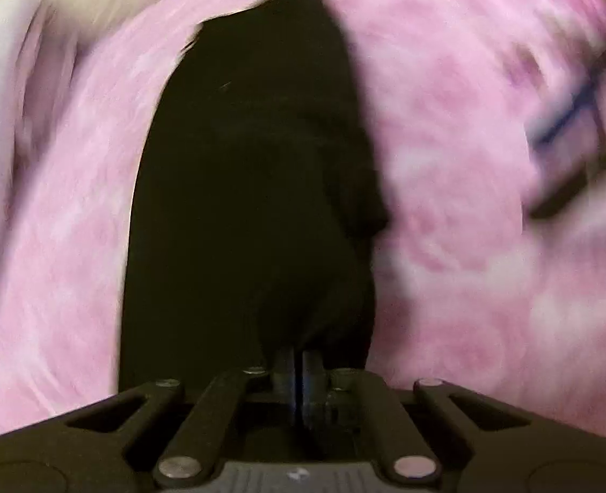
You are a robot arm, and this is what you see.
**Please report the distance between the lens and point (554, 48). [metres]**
I'd estimate 0.266 metres.

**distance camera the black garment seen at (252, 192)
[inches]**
Looks like 11.2 inches.

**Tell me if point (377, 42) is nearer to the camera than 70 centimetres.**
Yes.

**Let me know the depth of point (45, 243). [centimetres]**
Point (45, 243) sits about 44.4 centimetres away.

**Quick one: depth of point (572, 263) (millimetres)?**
Approximately 185 millimetres.

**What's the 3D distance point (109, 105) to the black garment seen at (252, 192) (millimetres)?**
Just about 427 millimetres.

